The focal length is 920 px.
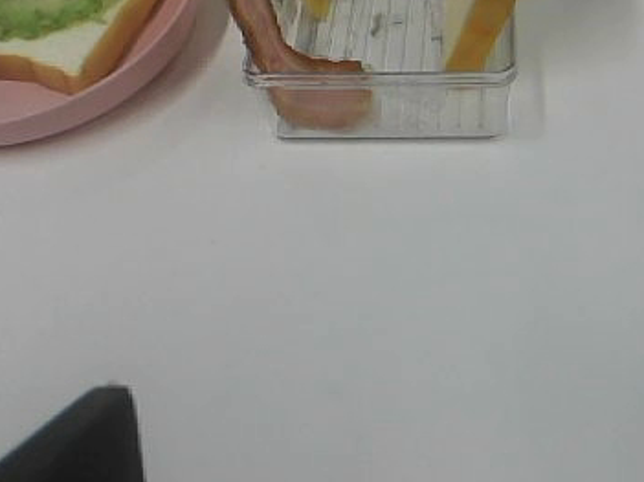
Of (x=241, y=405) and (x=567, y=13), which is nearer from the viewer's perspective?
(x=241, y=405)

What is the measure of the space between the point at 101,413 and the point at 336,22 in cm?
45.2

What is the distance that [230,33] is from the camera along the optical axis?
542 mm

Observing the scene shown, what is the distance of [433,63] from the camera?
1.650ft

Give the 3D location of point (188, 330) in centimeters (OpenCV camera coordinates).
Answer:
(-5.9, 4.0, 42.0)

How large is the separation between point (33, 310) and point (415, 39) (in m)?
0.25

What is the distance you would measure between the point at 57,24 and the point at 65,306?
174 mm

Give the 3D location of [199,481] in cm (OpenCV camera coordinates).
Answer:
(-4.8, 9.5, 37.6)

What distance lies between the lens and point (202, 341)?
0.41 m

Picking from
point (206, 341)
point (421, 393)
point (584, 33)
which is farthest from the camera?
point (584, 33)

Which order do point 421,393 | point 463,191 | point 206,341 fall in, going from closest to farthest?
point 421,393 < point 206,341 < point 463,191

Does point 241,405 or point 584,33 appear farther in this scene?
point 584,33

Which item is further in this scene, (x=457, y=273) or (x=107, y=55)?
(x=107, y=55)

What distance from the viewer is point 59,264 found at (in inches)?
17.85

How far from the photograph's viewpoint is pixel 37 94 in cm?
52.2

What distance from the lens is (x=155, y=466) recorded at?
38.2cm

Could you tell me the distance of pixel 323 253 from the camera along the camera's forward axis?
1.427 feet

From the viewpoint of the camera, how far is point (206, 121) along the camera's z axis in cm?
50.0

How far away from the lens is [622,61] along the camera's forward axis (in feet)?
1.59

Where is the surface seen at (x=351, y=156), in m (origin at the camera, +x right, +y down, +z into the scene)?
(0.015, -0.043, 0.470)

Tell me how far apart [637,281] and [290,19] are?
243mm

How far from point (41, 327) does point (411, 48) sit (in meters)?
0.24

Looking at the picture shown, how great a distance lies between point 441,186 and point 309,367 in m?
0.12
